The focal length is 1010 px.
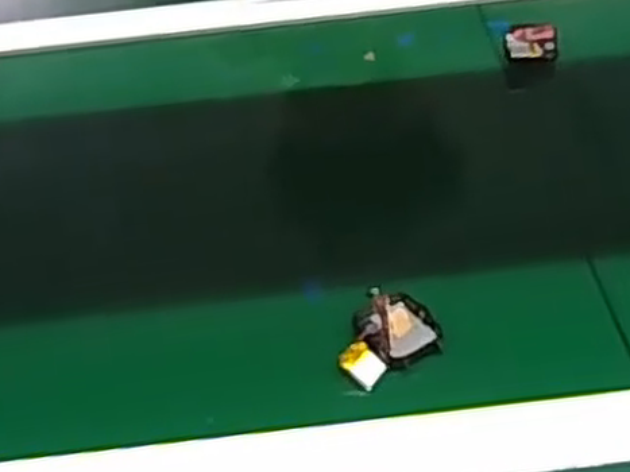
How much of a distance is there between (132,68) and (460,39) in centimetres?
26.4

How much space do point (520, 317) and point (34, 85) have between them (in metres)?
0.43

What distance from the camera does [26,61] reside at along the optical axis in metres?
0.77

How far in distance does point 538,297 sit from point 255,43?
0.37m

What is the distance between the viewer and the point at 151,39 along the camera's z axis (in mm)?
808

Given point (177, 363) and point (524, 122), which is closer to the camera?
point (177, 363)

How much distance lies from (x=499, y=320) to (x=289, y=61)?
0.36 meters

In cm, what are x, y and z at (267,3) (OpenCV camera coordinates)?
(-4.0, -19.6, 84.2)

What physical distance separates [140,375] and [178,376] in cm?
2.4

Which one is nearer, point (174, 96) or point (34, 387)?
point (34, 387)

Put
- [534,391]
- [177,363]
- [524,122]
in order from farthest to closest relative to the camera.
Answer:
[524,122] > [177,363] > [534,391]

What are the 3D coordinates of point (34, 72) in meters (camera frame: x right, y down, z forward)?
(-0.218, -0.127, 0.774)

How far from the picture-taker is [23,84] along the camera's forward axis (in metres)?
0.77

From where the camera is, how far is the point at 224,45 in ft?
2.70

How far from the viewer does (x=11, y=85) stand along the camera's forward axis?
30.13 inches

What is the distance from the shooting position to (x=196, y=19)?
0.83 metres

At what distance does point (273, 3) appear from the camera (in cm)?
84.1

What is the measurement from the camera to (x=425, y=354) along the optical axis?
21.16 inches

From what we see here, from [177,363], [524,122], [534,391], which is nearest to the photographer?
[534,391]

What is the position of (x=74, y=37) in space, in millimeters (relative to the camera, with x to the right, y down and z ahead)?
(-192, -159, 798)

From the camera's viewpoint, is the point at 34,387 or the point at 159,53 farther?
the point at 159,53

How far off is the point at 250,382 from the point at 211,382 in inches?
0.93

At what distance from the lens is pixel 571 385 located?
1.750 feet
